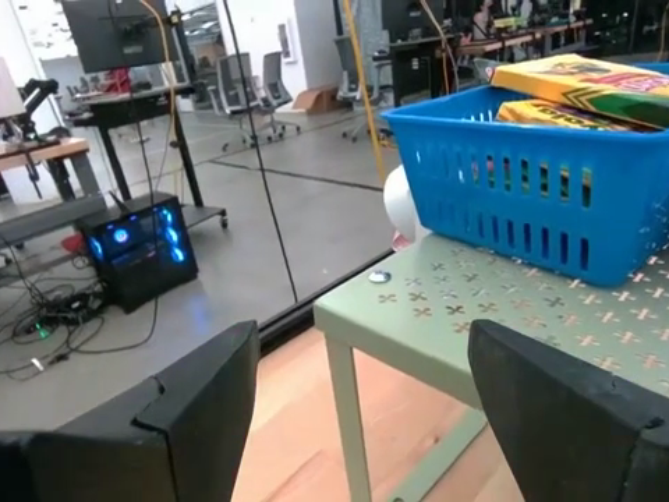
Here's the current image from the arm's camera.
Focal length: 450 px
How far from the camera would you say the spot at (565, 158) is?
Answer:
About 150 millimetres from the camera.
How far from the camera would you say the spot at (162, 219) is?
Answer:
About 2314 millimetres from the camera.
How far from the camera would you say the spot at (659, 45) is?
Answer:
About 5352 millimetres from the camera.
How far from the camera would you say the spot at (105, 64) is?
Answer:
About 2386 millimetres from the camera.
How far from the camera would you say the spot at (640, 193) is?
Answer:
About 142 millimetres from the camera.
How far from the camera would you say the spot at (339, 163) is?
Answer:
About 4298 millimetres from the camera.
